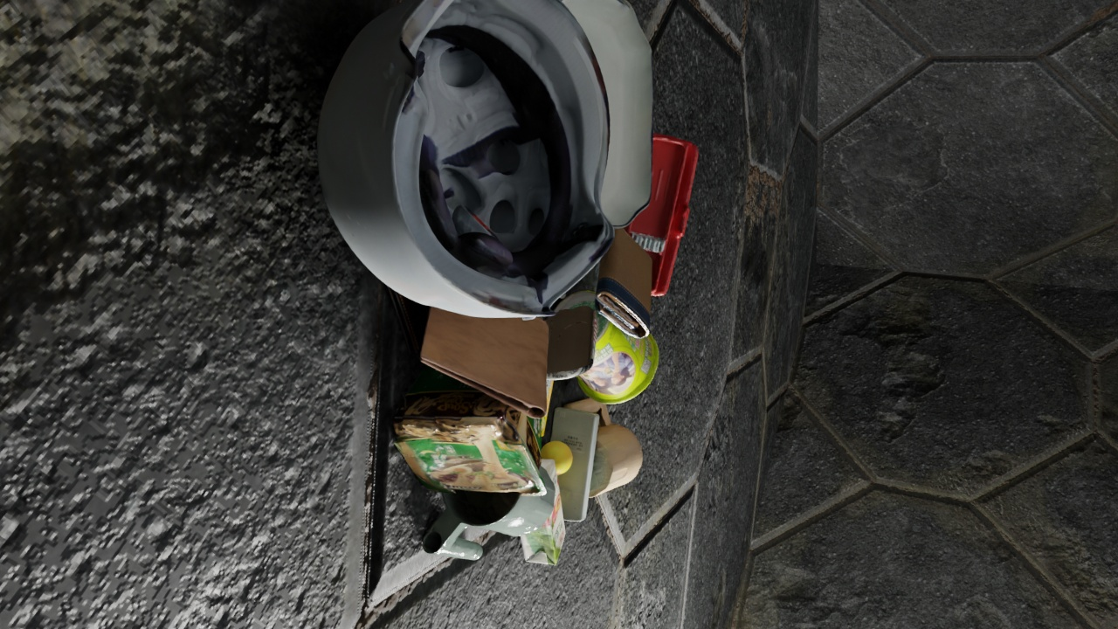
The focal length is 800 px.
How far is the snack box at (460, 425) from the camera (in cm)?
71.0
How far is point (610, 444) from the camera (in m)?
1.000
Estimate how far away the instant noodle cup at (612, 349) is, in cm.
96.2
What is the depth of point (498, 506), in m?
0.742
